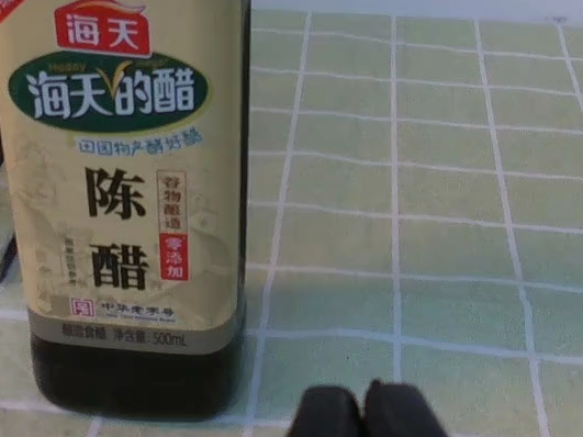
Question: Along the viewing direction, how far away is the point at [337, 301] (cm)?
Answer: about 36.8 centimeters

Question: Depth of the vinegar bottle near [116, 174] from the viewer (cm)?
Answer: about 25.5 centimeters

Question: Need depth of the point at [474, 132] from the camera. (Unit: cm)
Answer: about 47.0 centimeters

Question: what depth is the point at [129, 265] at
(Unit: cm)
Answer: about 27.4 centimeters

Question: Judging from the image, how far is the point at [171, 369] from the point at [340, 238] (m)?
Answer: about 0.120 meters

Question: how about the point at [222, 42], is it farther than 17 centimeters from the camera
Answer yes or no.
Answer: yes

